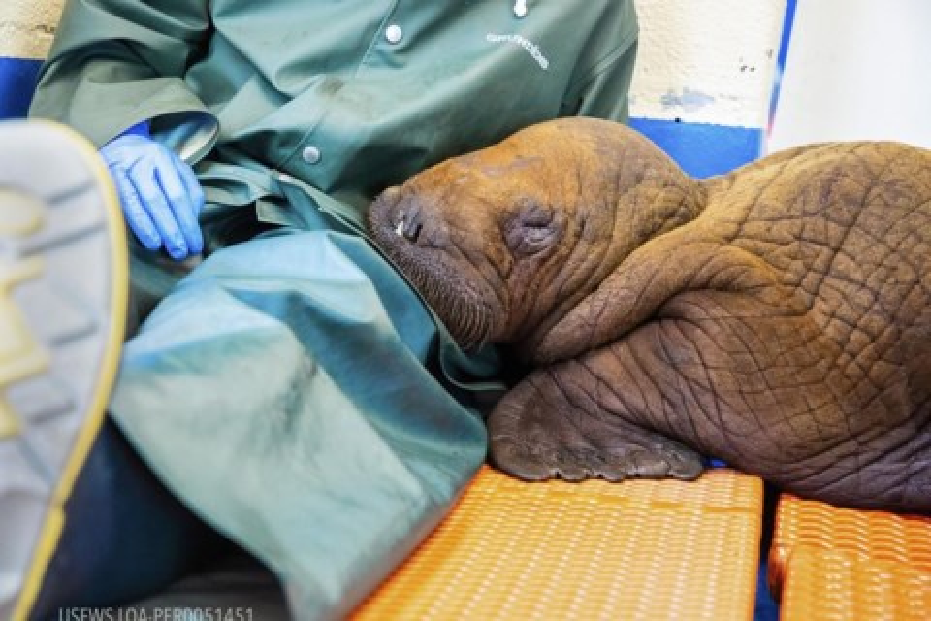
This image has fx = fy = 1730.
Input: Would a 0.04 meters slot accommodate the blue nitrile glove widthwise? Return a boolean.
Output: false
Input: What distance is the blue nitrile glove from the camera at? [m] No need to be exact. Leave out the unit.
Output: 1.7
